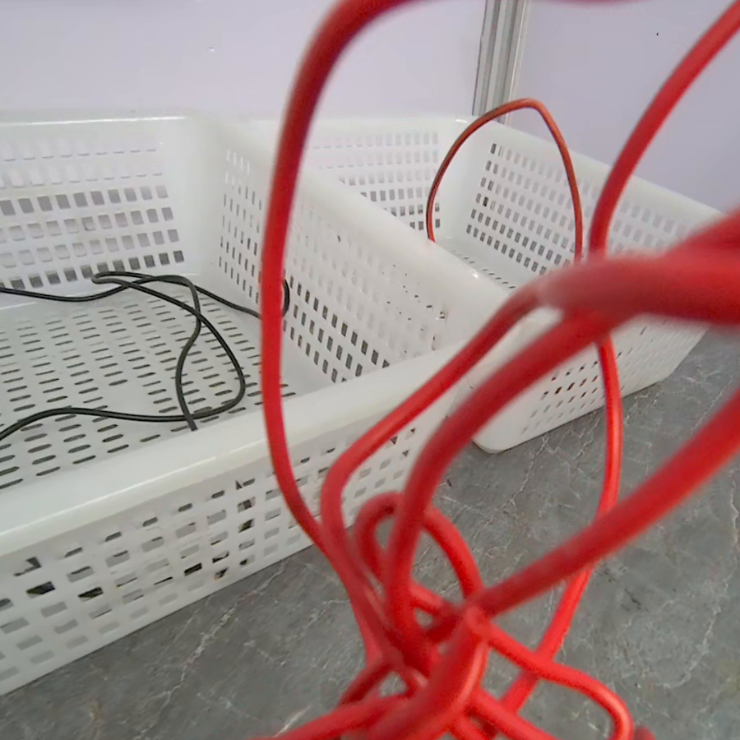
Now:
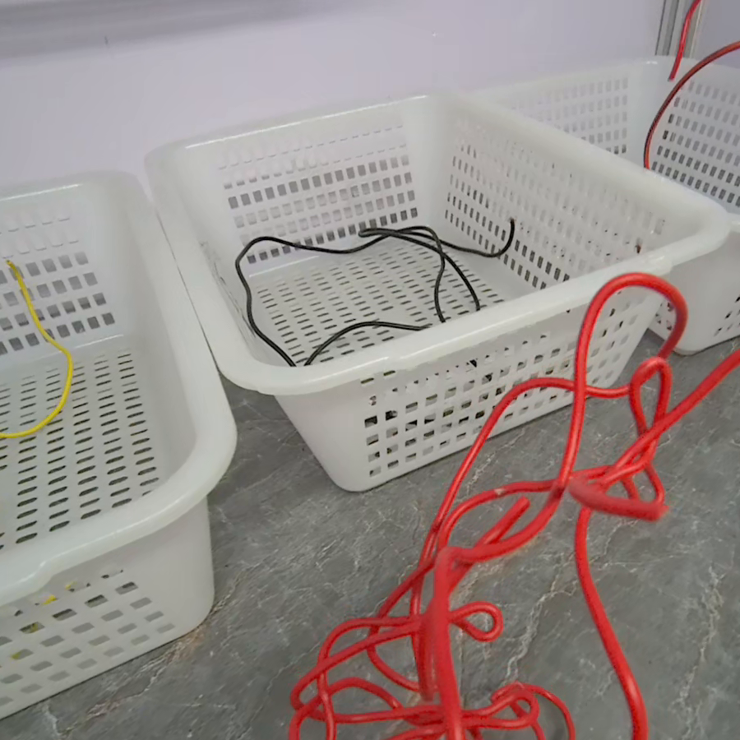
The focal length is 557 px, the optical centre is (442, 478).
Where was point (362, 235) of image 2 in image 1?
[97, 281]
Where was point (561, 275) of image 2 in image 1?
[344, 355]
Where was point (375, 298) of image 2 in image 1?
[103, 366]
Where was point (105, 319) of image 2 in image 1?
out of view
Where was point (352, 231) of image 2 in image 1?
[86, 274]
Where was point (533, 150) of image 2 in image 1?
[306, 199]
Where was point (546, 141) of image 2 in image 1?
[320, 190]
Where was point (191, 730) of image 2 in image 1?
out of view
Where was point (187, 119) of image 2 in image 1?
out of view
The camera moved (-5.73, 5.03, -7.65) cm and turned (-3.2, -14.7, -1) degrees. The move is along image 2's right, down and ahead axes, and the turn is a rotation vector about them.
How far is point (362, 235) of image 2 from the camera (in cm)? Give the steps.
In image 1: (97, 281)
Lens distortion: small, but non-square pixels can throw off triangulation
Depth ≈ 50.2 cm
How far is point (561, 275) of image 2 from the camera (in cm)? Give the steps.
In image 1: (344, 355)
Lens distortion: small, but non-square pixels can throw off triangulation
Depth ≈ 39.5 cm
